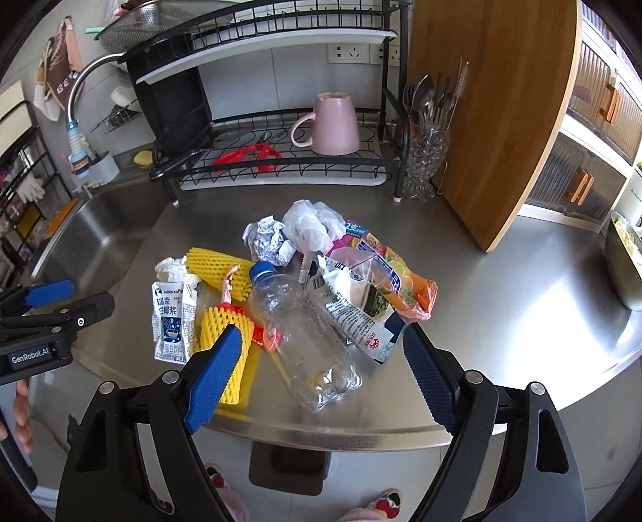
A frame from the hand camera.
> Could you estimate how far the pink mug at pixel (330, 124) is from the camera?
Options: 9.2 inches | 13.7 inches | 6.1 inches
13.7 inches
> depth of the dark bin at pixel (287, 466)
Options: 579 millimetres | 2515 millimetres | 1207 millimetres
579 millimetres
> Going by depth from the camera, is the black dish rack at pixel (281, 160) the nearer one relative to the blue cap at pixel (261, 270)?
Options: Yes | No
No
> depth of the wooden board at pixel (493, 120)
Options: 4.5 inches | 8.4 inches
8.4 inches
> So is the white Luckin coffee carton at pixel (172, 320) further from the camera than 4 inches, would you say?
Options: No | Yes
Yes
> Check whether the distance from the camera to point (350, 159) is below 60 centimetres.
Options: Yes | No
Yes
